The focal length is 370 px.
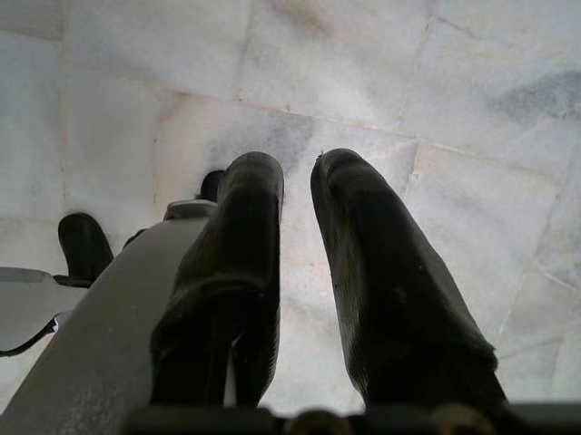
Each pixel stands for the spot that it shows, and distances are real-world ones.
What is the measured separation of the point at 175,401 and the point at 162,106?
61.5 cm

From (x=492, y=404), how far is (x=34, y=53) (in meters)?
0.754

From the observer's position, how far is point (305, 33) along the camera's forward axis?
61.3 centimetres

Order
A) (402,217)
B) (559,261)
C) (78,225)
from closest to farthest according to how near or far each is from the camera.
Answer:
(402,217)
(78,225)
(559,261)

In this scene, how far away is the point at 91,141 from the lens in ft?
2.015

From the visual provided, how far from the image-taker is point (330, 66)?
62.1 centimetres

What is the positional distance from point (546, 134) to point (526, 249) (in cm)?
21.6

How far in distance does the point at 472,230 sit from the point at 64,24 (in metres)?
0.786

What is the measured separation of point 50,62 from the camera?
59.7 centimetres

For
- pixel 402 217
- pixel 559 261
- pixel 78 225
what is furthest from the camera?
pixel 559 261

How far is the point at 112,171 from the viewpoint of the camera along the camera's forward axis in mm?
620

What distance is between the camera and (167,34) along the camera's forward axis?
60.2 cm

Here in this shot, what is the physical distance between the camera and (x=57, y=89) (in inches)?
23.70

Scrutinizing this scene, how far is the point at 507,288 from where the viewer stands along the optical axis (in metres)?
0.716

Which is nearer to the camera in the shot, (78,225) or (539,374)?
(78,225)

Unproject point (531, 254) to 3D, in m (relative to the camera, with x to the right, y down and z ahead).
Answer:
(0.461, 0.083, 0.709)

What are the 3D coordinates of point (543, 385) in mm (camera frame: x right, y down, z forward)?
(507, 353, 745)

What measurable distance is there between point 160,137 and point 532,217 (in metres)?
0.692

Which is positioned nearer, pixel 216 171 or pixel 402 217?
pixel 402 217

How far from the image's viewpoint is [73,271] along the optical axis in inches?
22.48

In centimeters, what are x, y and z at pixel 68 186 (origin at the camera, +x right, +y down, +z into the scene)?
(-37.7, -4.2, 62.0)

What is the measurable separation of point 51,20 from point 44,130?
174 millimetres

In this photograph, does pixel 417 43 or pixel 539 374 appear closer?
pixel 417 43
